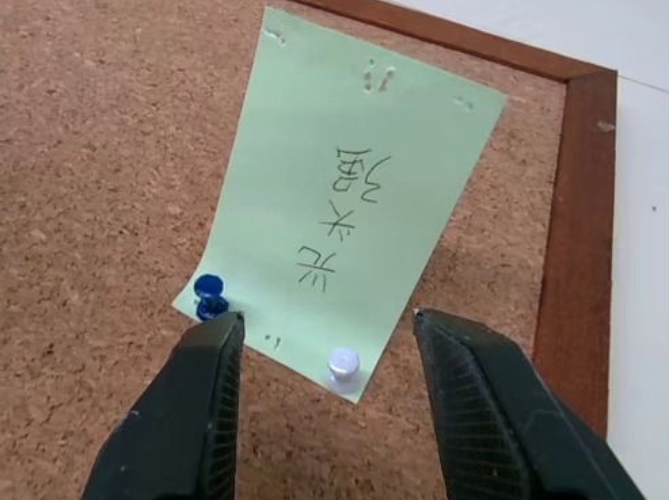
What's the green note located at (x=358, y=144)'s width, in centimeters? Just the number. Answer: 5.0
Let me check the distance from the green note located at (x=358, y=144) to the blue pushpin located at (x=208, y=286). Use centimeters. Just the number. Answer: 4.6
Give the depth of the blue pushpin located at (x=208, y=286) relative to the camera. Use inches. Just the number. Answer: 4.8
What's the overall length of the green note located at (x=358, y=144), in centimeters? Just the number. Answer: 7.2
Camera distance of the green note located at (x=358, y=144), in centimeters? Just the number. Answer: 11.4
